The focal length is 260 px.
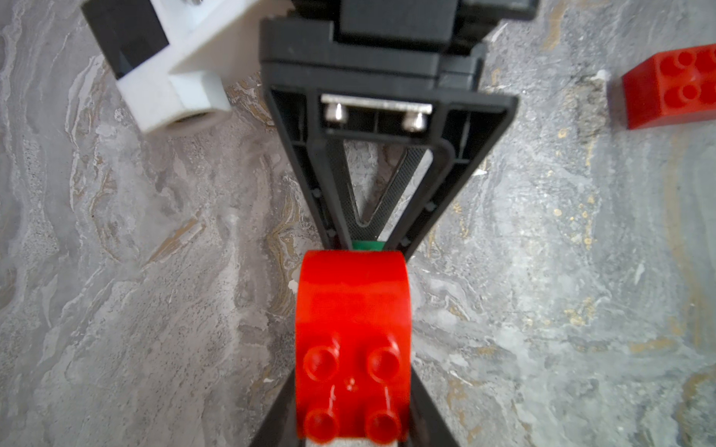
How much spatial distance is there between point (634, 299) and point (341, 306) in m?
0.184

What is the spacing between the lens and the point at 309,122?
0.236 ft

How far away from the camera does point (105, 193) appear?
186 millimetres

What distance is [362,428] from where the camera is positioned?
0.069 metres

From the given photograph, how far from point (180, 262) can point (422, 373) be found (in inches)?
7.02

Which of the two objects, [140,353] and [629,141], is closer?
[629,141]

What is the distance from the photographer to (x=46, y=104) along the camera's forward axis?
0.194m

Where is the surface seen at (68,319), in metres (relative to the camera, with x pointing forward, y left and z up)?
(0.185, 0.217, -0.067)

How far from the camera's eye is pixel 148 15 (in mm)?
86

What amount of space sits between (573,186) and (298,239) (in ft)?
0.566

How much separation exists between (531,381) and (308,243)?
0.157 m

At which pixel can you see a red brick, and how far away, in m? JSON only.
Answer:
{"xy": [352, 311], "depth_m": 0.071}

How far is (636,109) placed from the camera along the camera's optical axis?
154mm

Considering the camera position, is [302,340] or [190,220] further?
[190,220]

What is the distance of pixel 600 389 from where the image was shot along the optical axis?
0.500ft

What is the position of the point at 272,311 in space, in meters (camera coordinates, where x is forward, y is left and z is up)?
(0.172, 0.058, -0.055)

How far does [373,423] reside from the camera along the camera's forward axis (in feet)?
0.224
